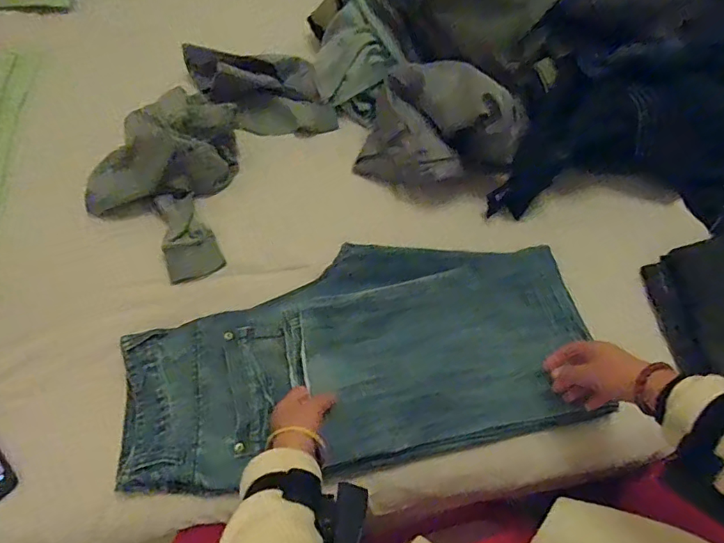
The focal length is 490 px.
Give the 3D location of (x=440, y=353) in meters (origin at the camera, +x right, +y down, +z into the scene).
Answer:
(0.102, 0.107, 0.644)

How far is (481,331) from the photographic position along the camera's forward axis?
2.140ft

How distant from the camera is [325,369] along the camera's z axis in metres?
0.606

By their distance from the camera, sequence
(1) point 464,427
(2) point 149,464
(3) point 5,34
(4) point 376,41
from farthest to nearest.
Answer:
1. (3) point 5,34
2. (4) point 376,41
3. (1) point 464,427
4. (2) point 149,464

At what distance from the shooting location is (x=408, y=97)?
2.338ft

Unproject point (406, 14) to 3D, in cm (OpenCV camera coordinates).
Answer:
(6.5, -37.8, 72.3)

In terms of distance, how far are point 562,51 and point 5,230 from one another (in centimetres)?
87.1

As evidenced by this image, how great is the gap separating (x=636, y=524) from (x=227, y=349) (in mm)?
505

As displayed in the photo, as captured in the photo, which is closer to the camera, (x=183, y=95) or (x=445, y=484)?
(x=445, y=484)

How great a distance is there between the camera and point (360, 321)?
64.4cm

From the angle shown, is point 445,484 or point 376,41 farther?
point 376,41

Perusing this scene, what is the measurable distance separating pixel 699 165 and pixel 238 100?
0.734 metres

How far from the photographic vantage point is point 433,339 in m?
0.648

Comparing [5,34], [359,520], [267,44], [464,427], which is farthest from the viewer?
[267,44]

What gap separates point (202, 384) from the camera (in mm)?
599

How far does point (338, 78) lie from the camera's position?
0.826 m

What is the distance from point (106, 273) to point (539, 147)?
76.9 cm

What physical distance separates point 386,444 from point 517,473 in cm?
17.1

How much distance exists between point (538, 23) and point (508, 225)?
28.1cm

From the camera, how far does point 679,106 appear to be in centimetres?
72.6

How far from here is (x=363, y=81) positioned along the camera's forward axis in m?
0.803

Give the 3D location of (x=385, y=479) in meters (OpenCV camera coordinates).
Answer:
(0.029, 0.259, 0.613)
